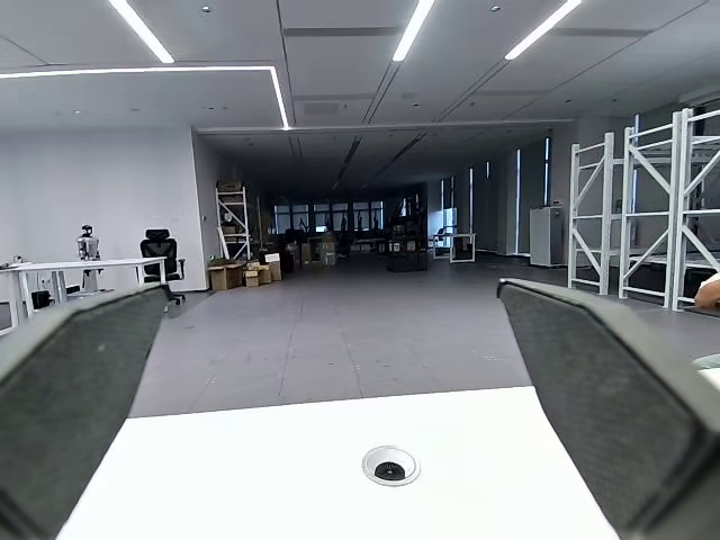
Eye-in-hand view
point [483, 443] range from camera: 396 millimeters.
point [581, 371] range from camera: 65 millimeters.
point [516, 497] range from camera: 317 millimeters.
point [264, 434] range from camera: 420 millimeters.
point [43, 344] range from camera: 53 millimeters.
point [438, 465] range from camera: 362 millimeters.
